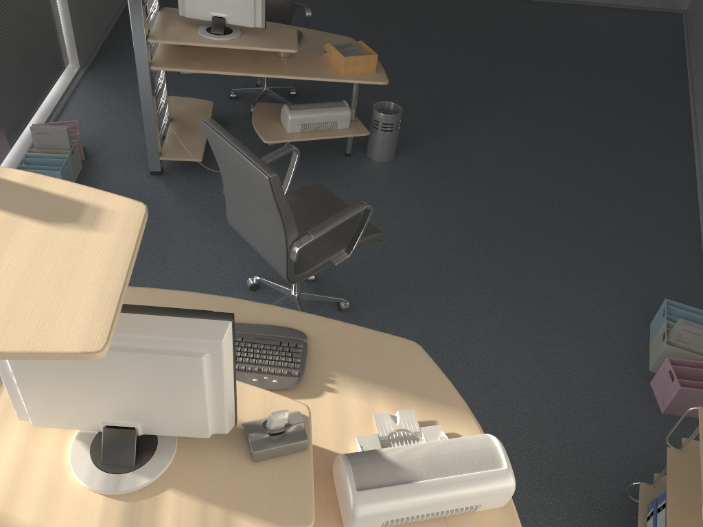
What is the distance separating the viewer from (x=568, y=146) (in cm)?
486

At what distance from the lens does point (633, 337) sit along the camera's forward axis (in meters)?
3.25

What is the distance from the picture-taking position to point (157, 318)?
1.25 meters

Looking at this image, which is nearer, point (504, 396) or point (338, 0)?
point (504, 396)

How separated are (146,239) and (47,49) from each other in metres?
2.00

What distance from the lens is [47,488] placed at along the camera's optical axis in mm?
1375

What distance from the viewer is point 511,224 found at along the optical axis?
3936mm

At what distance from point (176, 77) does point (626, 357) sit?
4.02m

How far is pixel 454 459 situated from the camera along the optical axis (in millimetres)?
1548

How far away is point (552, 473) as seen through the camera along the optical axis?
256cm

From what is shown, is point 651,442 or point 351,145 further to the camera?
point 351,145

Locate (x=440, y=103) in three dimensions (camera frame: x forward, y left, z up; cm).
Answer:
(522, -76, 137)

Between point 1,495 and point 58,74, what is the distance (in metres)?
4.08

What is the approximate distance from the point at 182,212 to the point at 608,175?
3.10m

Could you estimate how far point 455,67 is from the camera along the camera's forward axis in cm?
587

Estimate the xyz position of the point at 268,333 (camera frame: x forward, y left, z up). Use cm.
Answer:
(199, 27, -23)

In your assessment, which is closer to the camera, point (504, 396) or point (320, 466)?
point (320, 466)

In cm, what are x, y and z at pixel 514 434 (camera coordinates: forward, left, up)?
(269, -72, -76)

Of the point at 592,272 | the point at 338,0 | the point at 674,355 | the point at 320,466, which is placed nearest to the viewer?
the point at 320,466

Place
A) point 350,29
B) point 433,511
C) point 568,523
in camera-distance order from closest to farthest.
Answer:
point 433,511
point 568,523
point 350,29

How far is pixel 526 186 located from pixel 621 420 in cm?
198

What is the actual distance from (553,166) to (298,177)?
76.7 inches

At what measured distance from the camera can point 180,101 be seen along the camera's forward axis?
447 centimetres
